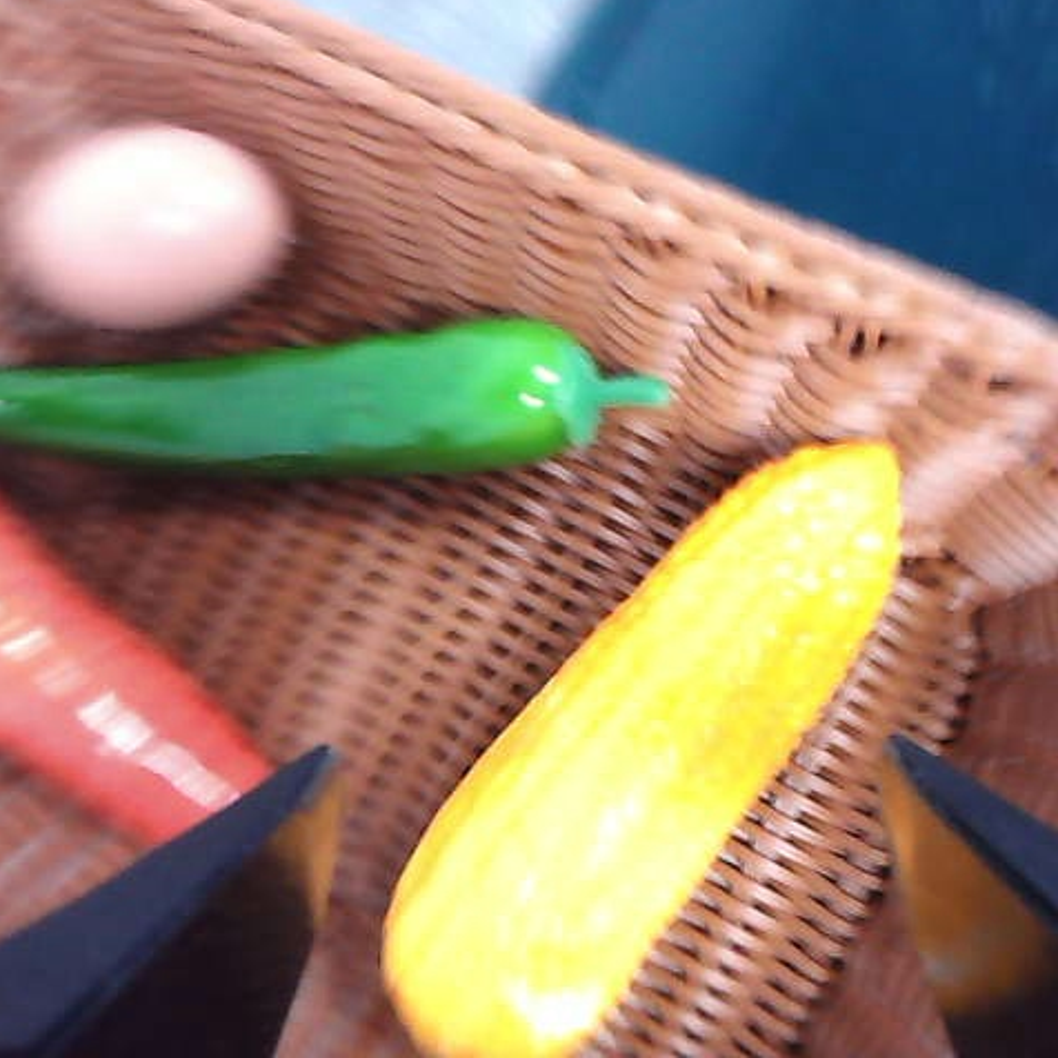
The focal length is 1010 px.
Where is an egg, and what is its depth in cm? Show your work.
Location: (152, 223)
Opposite edges: (5, 245), (289, 209)
Apparent span = √((289 − 5)² + (245 − 209)²) = 286 px
Actual span ≈ 6.9 cm
Depth = focal length × actual span ÷ apparent span = 1010 × 6.9 ÷ 286 = 24.4 cm
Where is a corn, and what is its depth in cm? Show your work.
Location: (652, 747)
Opposite edges: (551, 680), (747, 806)
Apparent span = √((747 − 551)² + (806 − 680)²) = 233 px
Actual span ≈ 4.5 cm
Depth = focal length × actual span ÷ apparent span = 1010 × 4.5 ÷ 233 = 19.5 cm
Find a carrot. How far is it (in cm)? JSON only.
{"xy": [45, 661], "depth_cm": 20.9}
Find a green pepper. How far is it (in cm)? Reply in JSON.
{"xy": [307, 403], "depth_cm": 22.2}
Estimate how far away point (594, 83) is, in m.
0.259
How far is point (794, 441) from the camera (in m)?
0.214
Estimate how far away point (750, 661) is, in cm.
18.6
